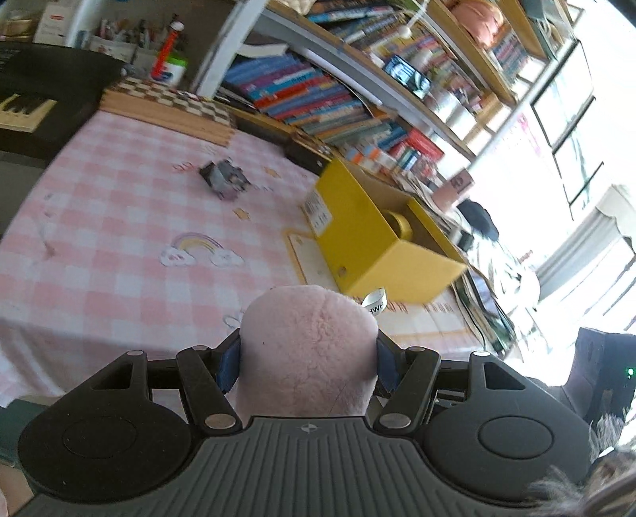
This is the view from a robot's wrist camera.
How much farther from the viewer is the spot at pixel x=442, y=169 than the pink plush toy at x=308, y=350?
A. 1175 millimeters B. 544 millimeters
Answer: A. 1175 millimeters
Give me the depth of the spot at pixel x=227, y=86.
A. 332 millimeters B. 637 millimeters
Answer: B. 637 millimeters
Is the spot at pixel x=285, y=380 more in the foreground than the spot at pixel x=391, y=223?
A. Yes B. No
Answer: A. Yes
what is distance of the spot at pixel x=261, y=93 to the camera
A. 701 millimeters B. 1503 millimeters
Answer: A. 701 millimeters
